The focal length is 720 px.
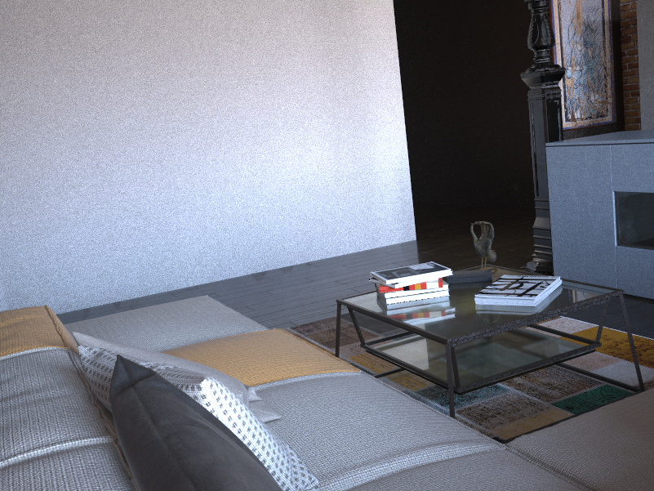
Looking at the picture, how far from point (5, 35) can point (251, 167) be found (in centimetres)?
194

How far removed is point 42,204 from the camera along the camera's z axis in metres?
5.07

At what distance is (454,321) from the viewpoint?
2.42 meters

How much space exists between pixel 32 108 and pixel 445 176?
16.1 feet

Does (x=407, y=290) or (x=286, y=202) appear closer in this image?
(x=407, y=290)

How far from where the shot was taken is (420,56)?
335 inches

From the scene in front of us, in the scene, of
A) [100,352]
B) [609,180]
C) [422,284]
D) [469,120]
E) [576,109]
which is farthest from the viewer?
[469,120]

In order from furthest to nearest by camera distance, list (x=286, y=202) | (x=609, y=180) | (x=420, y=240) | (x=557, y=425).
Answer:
(x=420, y=240)
(x=286, y=202)
(x=609, y=180)
(x=557, y=425)

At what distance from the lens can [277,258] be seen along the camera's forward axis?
5883 mm

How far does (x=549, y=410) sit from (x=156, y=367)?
5.61 ft

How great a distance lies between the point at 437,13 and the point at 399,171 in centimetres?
269

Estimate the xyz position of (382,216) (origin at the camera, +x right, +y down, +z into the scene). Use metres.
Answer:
(0.48, -0.25, 6.28)

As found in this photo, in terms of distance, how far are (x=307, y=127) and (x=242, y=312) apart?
6.36 feet

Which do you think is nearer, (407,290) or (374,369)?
(407,290)

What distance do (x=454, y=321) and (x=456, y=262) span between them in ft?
9.58

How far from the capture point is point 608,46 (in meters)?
7.16

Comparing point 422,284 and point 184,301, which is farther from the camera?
point 184,301

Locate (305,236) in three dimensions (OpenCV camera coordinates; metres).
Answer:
(-0.18, -0.07, 5.98)

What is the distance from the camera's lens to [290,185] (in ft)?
19.3

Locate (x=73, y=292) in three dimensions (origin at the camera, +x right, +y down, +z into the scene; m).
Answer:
(-1.83, 0.34, 5.21)

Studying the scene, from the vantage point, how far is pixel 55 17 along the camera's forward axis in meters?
4.99

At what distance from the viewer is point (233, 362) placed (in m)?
2.24

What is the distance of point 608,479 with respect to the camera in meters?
1.39
